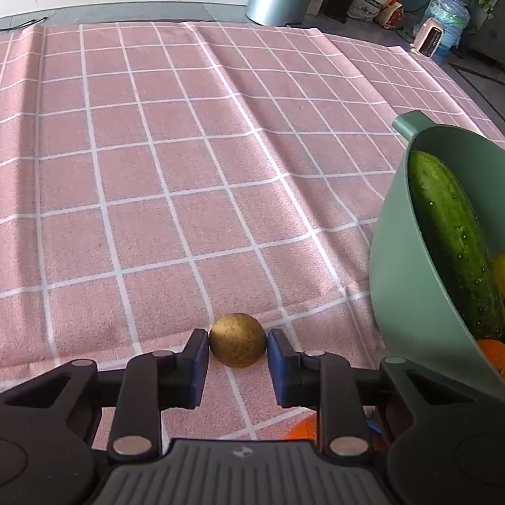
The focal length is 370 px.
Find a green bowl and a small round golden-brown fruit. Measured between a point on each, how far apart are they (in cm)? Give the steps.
Green bowl: at (390, 267), depth ~ 15.9 cm
Small round golden-brown fruit: at (239, 340), depth ~ 14.3 cm
Difference in the image plane ~ 7.5 cm
Depth difference = 15.9 - 14.3 = 1.6 cm
Distance = sqrt(difference in the image plane**2 + depth difference**2) = sqrt(7.5**2 + 1.6**2) = 7.7 cm
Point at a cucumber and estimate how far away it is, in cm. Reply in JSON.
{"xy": [454, 242], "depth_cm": 16.0}
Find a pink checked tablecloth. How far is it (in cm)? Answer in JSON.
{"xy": [121, 177], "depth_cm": 21.0}
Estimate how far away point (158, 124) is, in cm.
24.2
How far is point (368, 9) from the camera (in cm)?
164.5
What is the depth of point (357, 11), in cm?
164.3
